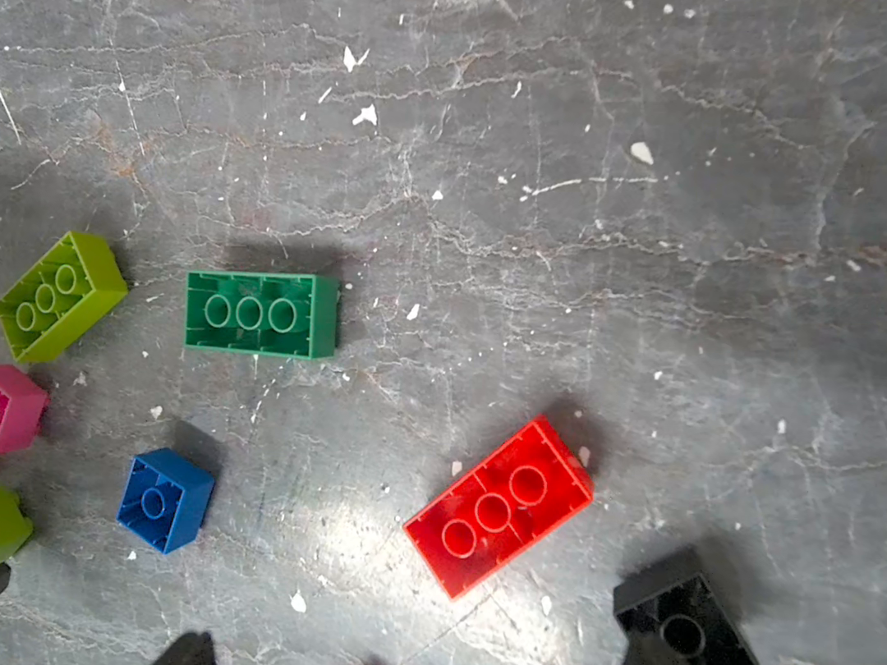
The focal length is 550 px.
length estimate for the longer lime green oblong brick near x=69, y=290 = 2.7 inches.
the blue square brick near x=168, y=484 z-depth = 10.1 inches.
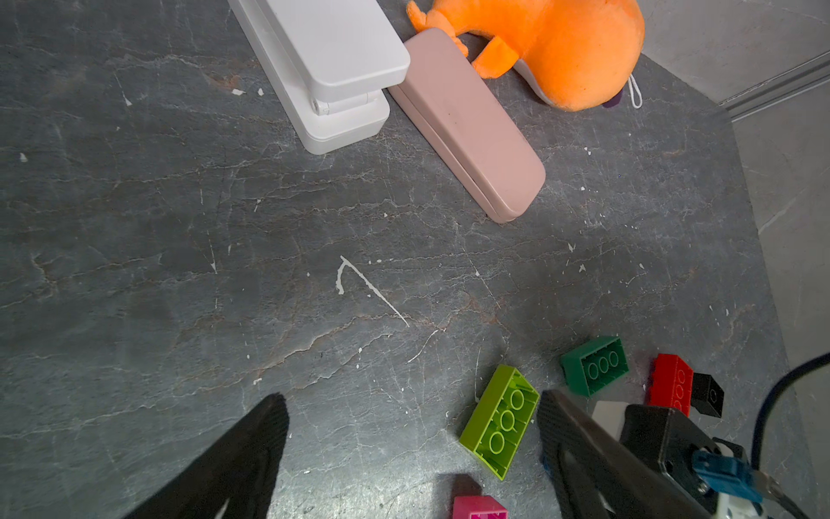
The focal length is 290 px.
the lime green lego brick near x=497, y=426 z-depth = 8.3 inches.
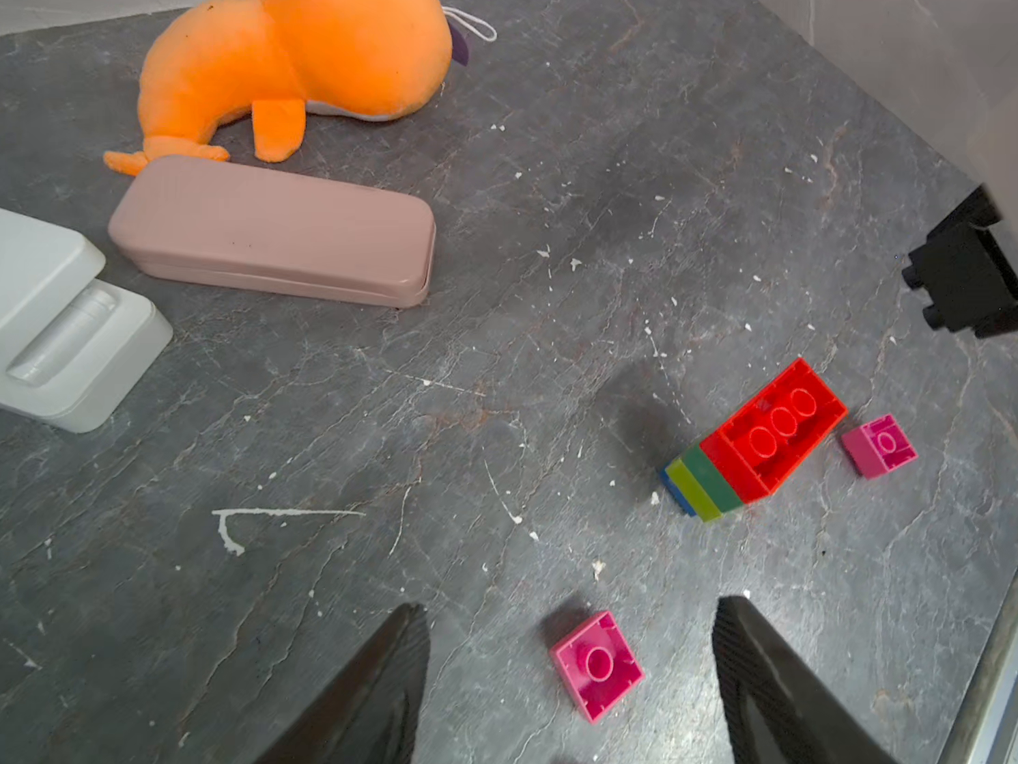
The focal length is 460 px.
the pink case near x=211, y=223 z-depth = 10.0 inches.
